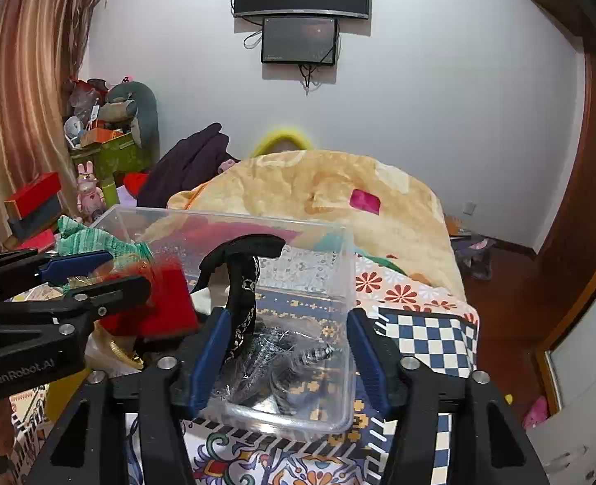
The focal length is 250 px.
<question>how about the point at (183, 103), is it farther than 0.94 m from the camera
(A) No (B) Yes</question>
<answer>(B) Yes</answer>
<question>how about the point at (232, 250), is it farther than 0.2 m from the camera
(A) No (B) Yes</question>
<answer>(A) No</answer>
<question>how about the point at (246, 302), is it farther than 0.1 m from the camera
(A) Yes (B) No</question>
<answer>(A) Yes</answer>
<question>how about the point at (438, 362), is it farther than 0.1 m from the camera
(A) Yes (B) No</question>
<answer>(A) Yes</answer>
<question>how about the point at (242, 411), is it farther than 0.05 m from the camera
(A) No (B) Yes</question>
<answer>(B) Yes</answer>
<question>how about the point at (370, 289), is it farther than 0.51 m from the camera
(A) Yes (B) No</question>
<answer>(B) No</answer>
